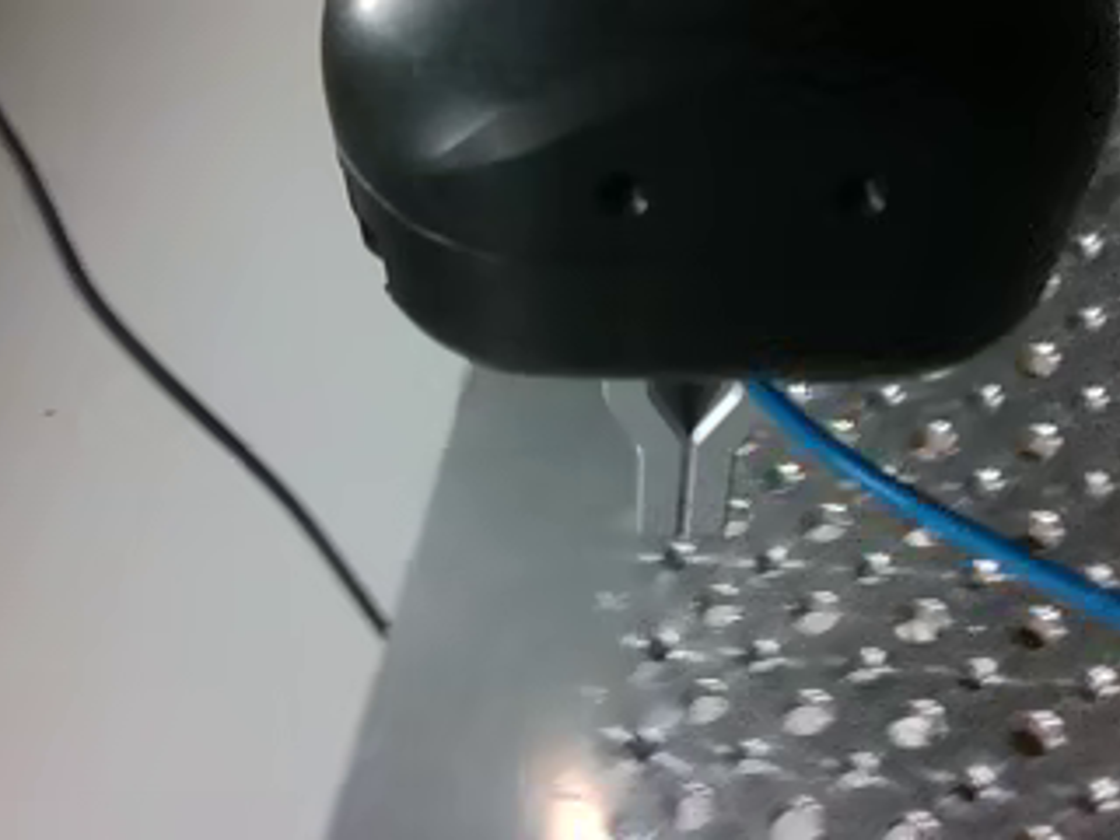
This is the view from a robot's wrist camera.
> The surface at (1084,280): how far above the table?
0.0 cm
